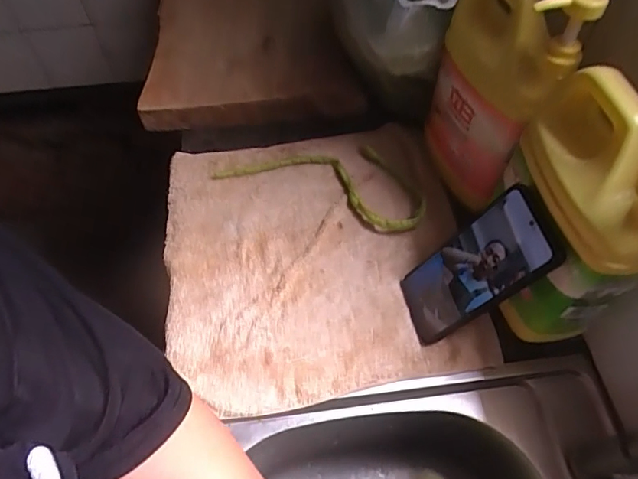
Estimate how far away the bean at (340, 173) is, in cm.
55.7
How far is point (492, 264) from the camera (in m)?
0.404
